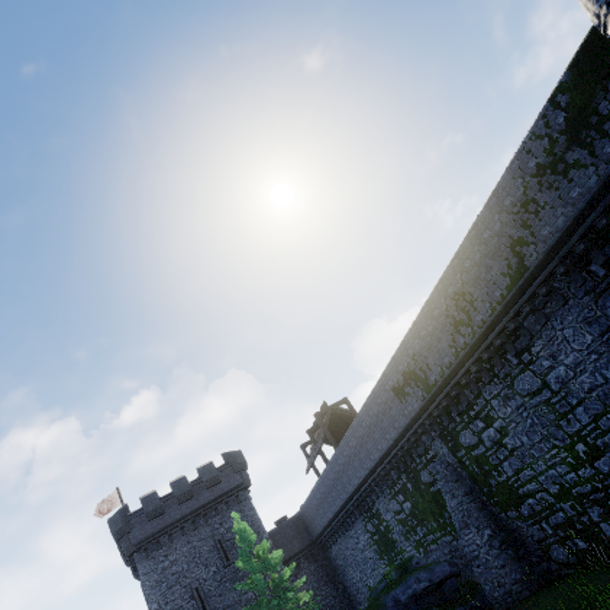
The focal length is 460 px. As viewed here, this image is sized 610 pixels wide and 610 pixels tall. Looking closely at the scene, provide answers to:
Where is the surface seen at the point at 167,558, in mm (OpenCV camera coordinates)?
(-10846, 19396, 38119)

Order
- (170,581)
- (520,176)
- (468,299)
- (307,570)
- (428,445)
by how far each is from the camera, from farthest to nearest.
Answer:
(307,570) > (170,581) > (428,445) > (468,299) > (520,176)

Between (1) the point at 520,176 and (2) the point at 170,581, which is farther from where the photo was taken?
(2) the point at 170,581

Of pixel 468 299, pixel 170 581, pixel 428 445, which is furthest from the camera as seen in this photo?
pixel 170 581

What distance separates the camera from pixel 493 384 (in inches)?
756

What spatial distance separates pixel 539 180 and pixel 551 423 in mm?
8876

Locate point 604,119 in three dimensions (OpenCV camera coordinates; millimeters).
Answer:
(7683, -4835, 11833)

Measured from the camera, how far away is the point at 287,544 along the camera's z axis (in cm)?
4276

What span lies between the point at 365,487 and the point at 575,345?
1906cm

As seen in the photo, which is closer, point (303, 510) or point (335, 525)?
point (335, 525)

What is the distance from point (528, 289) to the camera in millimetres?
15798

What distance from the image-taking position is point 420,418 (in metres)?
23.5

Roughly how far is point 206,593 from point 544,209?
3674cm

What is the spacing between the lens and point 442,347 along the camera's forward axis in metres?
20.1

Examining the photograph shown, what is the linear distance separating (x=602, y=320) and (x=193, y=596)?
35.4 m

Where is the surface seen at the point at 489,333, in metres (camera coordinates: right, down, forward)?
(6.81, 0.94, 17.88)

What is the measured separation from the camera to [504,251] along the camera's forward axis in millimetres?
15812

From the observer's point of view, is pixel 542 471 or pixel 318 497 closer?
pixel 542 471

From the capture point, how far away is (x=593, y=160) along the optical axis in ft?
40.8

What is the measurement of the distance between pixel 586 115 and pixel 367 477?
24.1 metres

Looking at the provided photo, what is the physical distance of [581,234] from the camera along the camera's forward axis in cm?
1356

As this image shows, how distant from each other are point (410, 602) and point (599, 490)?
1077 cm

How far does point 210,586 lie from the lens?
37.7m
